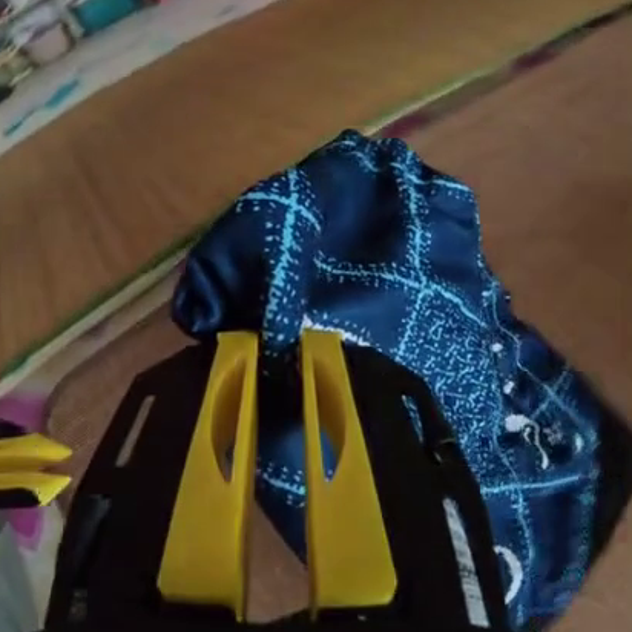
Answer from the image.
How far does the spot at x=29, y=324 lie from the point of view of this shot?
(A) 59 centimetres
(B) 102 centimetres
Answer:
A
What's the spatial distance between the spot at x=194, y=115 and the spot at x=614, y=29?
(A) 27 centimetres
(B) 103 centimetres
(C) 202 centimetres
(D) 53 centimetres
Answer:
B
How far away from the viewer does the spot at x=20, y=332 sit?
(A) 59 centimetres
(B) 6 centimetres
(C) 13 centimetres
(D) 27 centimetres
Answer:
A
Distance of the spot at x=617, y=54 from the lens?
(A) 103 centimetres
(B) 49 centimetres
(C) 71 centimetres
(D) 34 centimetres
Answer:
C
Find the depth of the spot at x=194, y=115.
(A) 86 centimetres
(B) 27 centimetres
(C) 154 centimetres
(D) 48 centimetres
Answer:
A
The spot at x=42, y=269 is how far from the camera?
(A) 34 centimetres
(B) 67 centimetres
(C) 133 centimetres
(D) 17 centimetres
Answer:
B
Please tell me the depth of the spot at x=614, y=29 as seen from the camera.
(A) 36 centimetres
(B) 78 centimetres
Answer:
B
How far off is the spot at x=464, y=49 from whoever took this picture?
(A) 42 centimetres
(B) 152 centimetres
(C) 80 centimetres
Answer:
C
